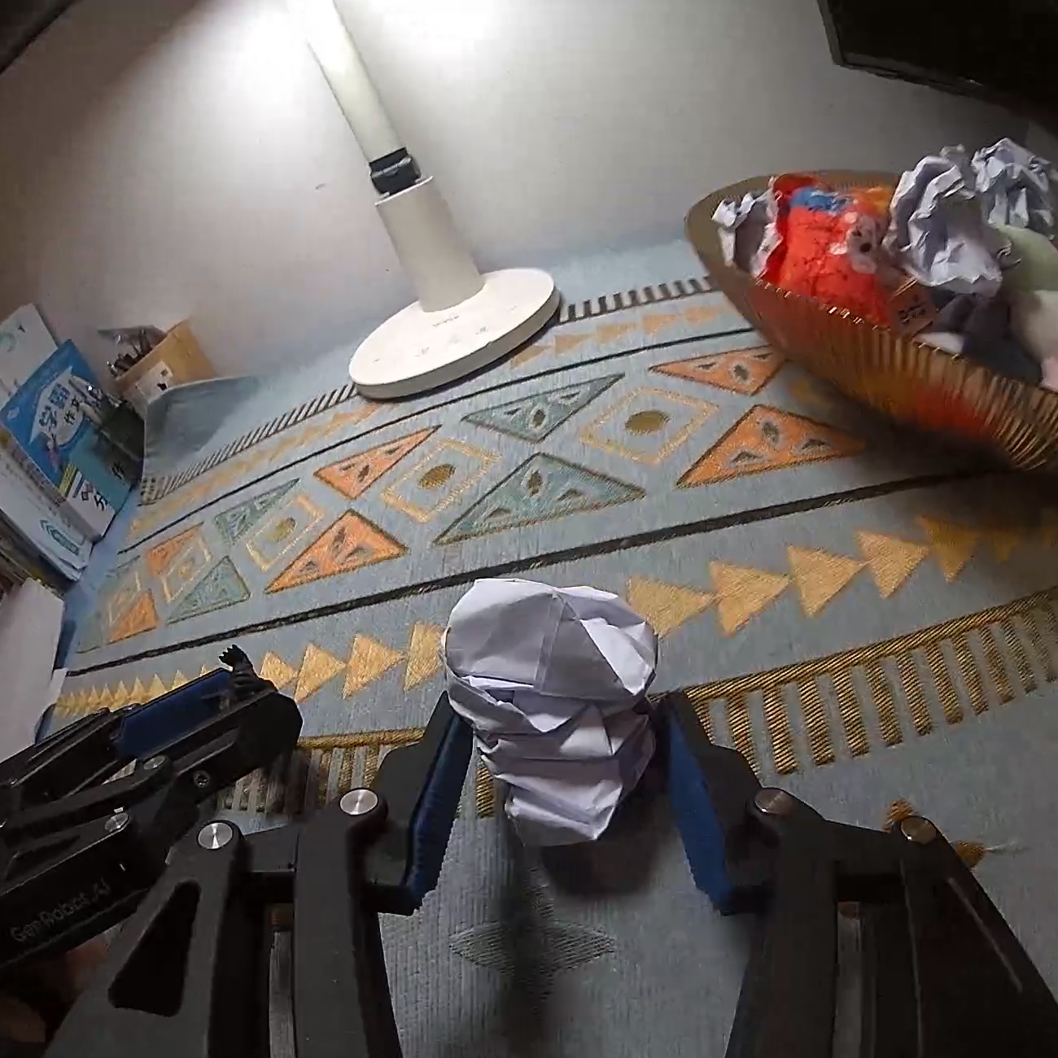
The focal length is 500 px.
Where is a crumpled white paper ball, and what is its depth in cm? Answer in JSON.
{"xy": [553, 716], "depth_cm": 9.8}
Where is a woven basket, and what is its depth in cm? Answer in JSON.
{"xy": [920, 382], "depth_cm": 10.2}
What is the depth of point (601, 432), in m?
0.21
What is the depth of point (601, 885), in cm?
11.0
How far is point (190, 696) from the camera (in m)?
0.14
